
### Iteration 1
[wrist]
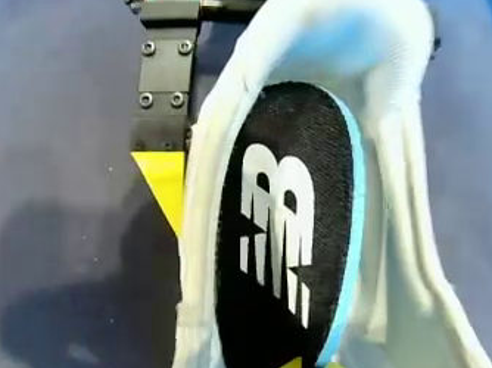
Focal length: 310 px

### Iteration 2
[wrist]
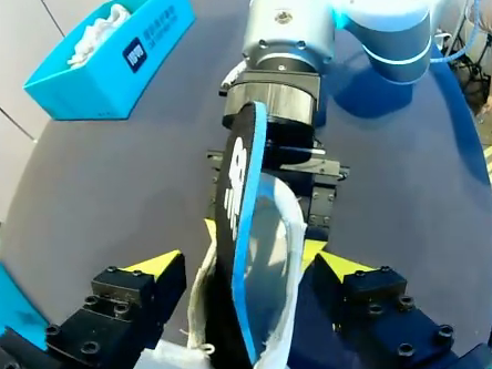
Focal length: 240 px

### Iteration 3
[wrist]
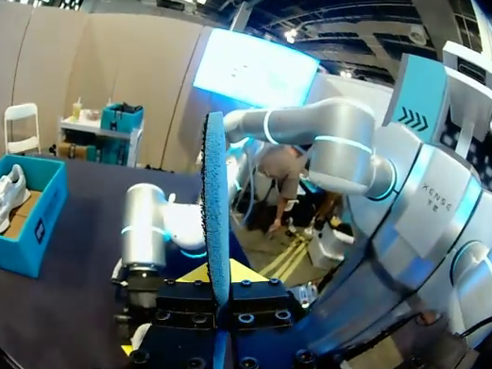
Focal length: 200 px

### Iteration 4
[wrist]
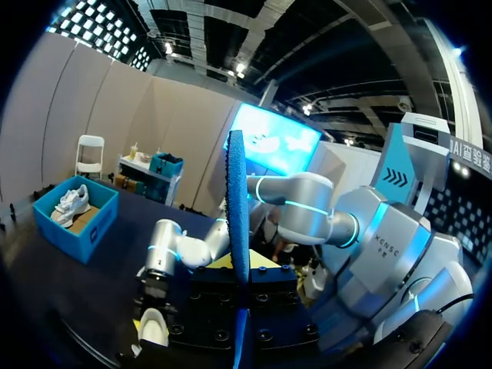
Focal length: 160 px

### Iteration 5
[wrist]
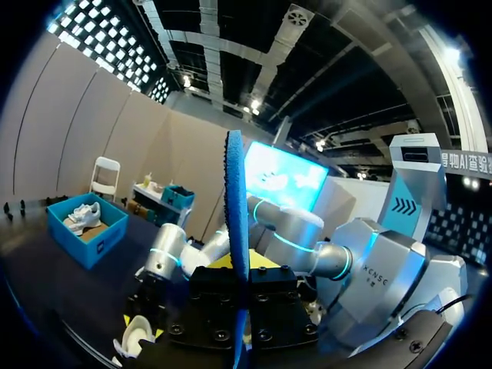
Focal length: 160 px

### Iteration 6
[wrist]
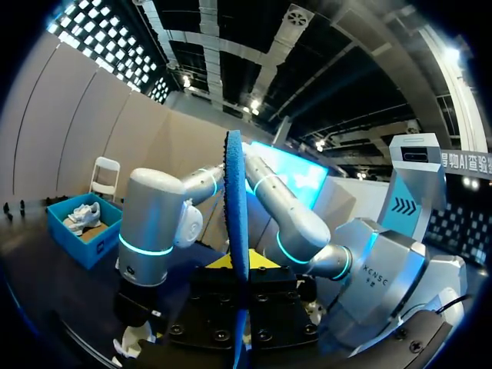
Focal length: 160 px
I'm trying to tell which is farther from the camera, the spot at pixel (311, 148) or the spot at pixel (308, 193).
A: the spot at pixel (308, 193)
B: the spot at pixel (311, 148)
B

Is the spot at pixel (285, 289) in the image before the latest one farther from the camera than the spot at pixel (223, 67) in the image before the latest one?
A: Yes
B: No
B

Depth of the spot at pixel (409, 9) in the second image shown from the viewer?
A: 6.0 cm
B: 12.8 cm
B

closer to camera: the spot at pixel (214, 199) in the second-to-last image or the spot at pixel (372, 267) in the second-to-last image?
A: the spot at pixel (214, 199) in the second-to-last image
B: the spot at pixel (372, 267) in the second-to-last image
B

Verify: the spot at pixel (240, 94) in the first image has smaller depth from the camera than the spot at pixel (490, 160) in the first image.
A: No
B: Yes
B

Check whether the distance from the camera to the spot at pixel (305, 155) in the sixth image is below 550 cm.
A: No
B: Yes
A

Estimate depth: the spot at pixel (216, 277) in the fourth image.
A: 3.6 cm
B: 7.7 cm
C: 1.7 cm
B

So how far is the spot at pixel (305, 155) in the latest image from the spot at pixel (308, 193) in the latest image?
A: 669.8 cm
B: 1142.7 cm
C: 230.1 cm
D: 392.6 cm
A

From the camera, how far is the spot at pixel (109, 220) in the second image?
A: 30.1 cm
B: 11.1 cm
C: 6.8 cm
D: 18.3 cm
A

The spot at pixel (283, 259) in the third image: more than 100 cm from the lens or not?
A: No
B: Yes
B

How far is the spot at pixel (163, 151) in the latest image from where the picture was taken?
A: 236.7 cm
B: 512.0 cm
A

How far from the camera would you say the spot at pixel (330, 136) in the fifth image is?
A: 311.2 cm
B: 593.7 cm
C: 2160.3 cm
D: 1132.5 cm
B

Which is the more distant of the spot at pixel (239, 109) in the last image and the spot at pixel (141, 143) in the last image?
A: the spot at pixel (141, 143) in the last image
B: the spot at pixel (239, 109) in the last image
B

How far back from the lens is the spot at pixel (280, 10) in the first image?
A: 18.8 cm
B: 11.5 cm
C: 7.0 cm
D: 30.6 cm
C

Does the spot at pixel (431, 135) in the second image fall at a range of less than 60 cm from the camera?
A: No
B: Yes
B

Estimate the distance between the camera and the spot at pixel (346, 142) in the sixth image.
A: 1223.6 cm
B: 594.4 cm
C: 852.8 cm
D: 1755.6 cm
B

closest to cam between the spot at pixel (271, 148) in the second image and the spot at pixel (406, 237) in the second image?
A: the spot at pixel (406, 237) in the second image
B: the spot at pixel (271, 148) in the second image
B

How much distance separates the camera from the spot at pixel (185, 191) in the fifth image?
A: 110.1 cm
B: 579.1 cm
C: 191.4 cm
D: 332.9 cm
C

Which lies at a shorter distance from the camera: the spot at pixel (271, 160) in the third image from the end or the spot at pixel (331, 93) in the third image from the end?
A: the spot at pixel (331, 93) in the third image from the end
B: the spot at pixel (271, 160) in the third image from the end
B

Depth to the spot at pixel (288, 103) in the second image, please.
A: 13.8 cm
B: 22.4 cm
A

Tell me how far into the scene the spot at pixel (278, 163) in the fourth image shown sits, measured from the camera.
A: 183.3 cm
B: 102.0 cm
A

